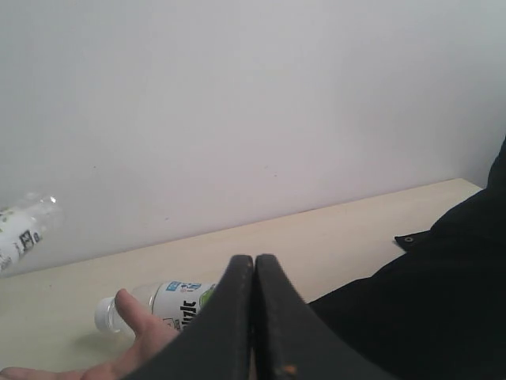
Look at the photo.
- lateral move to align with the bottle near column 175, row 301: 81 mm left
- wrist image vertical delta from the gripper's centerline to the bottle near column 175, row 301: 200 mm down
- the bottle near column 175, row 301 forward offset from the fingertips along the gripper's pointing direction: 246 mm
